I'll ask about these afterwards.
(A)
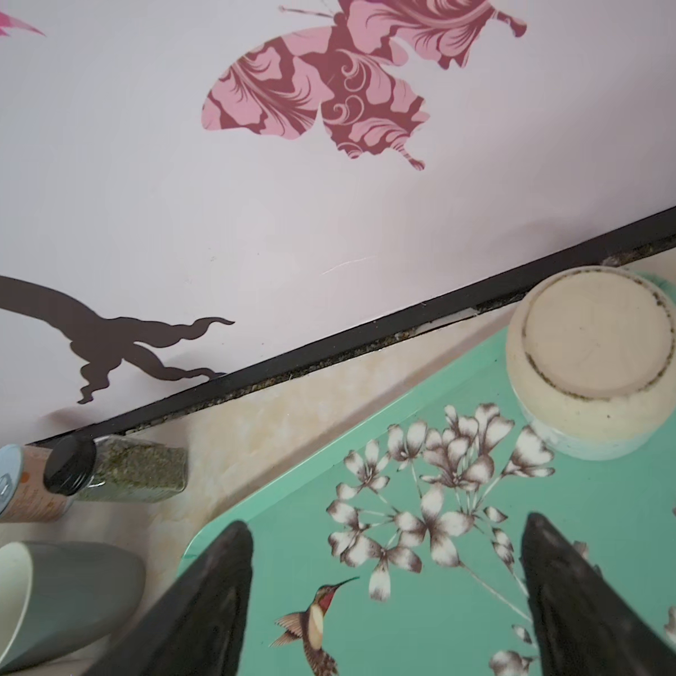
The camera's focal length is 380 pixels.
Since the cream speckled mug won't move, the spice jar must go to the right in the image to meet it.
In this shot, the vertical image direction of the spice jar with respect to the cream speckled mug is down.
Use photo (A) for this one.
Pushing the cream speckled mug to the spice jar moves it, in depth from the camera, farther
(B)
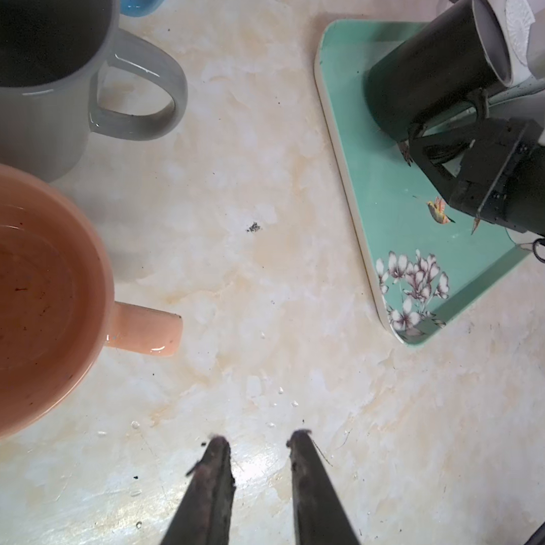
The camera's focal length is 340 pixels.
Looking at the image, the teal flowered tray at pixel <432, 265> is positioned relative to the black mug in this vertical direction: down.
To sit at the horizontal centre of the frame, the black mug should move left.
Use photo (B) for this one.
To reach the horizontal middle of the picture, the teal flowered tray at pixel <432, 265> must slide left.
